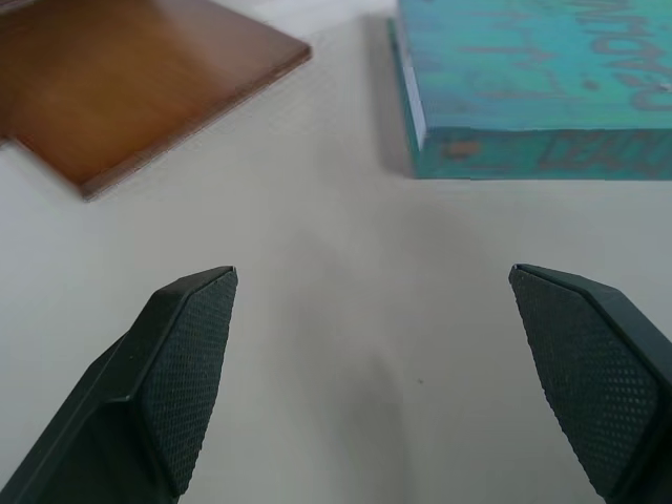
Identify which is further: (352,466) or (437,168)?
(437,168)

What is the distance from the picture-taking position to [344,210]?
0.547ft

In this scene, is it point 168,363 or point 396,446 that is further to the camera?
point 396,446

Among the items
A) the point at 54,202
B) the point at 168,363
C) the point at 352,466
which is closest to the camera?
the point at 168,363

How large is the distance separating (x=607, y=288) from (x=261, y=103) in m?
0.19

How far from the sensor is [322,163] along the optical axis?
188mm

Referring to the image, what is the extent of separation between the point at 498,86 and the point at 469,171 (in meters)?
0.04

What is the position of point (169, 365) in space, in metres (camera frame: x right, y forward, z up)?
(-0.027, 0.066, -0.018)

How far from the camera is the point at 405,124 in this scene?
20.2cm

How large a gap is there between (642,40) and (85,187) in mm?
283

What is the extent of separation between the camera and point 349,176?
0.18 metres

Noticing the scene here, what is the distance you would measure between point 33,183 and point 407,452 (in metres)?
0.18

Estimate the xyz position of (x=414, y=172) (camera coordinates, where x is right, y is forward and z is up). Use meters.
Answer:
(0.034, 0.181, 0.036)

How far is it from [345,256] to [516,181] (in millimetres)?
84

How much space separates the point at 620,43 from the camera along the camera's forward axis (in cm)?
21.1

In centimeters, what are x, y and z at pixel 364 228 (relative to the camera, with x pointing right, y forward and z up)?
(1.1, 15.9, 1.0)

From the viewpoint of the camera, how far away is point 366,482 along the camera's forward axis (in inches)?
4.35

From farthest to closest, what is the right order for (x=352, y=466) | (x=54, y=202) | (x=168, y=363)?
(x=54, y=202) → (x=352, y=466) → (x=168, y=363)

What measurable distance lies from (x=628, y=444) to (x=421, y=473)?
6.2cm

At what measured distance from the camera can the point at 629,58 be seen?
0.662 ft

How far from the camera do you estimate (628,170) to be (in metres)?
0.18

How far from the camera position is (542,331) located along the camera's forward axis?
87mm
